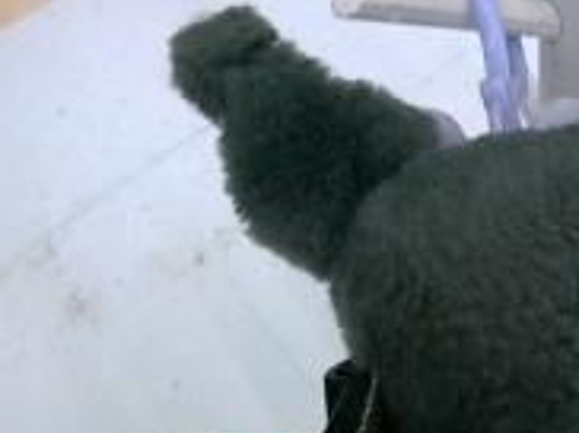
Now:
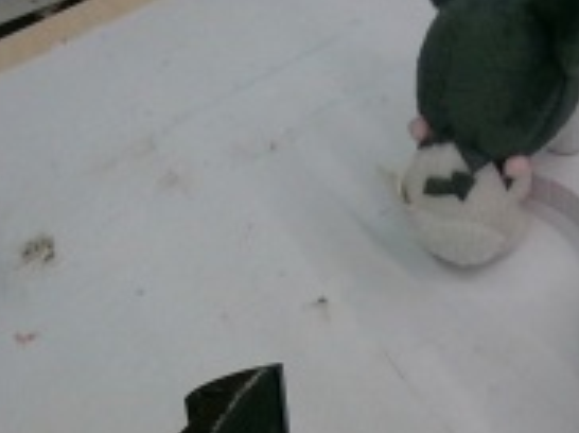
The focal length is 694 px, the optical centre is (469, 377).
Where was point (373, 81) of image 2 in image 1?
hidden
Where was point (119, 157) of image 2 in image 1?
[11, 266]
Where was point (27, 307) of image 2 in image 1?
out of view
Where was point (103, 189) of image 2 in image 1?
out of view
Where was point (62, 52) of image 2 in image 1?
out of view
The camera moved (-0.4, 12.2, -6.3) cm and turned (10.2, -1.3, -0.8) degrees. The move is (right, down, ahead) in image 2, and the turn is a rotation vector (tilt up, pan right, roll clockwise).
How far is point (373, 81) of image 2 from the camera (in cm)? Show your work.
In image 1: hidden, so can't triangulate
Depth: about 38.5 cm
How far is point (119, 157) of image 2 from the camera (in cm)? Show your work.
In image 1: (11, 266)
Lens distortion: small
With the camera's turn undone = (11, 266) rotated by (-10.2, 1.3, 0.8) degrees = (40, 385)
Shift in y = 385 - 157 = 228 px
Pixels from centre = 385 - 377 = 8 px
Depth = (focal length * move down - pixels from centre * move ahead) / shift = (694 * 12.2 - 8 * (-6.3)) / 228 = (8466.8 - (-50.4)) / 228 = 8517.2 / 228 = 37.4 cm
